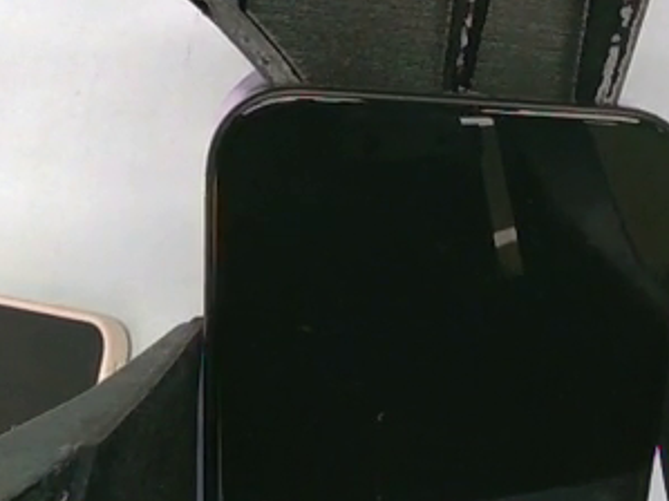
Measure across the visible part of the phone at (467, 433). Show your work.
Actual size ≈ 7.1 cm
Edge pixels: (205, 427), (657, 438)
Size in pixels = √((657 − 205)² + (438 − 427)²) = 452 px
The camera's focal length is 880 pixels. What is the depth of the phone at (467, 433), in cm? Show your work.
Depth = focal length × actual size ÷ size in pixels = 880 × 7.1 ÷ 452 = 13.8 cm
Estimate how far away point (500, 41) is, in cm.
13.7
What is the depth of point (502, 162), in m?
0.131
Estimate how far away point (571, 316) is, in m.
0.136
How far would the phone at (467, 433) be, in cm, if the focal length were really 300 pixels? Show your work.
Depth = focal length × actual size ÷ size in pixels = 300 × 7.1 ÷ 452 = 4.7 cm
